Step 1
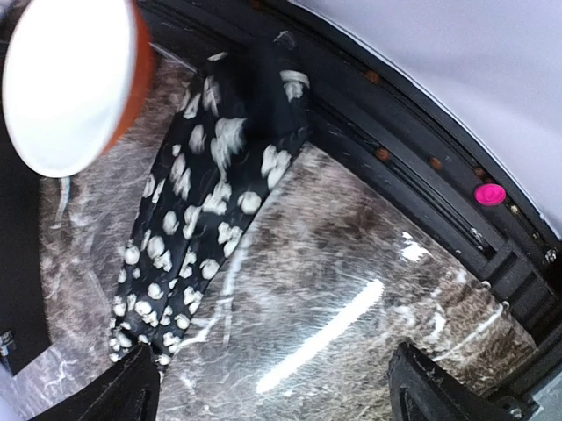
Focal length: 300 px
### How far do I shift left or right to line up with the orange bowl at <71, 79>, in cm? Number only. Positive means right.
-11.4

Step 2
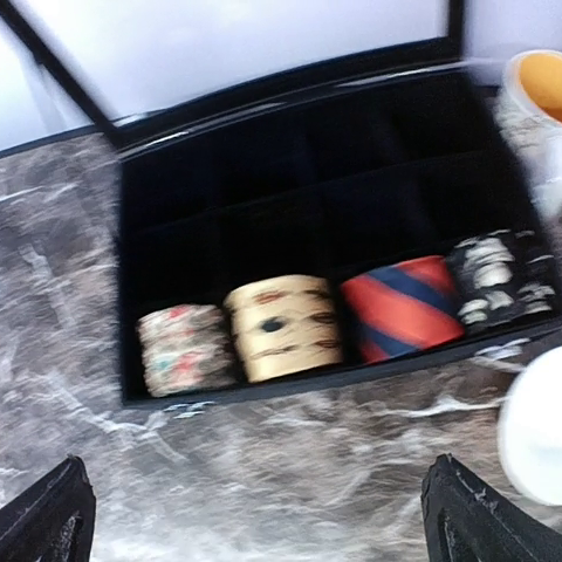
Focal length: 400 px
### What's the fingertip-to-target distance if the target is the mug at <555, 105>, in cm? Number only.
35.5

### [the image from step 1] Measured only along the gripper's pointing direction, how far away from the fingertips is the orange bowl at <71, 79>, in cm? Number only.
8.8

